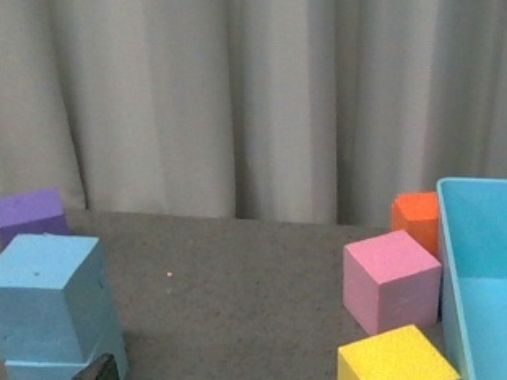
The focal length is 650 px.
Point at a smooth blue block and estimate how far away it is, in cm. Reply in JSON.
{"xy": [46, 299], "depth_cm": 39.1}
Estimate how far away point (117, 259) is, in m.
0.642
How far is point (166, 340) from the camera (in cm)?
53.3
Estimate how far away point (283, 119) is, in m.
0.658
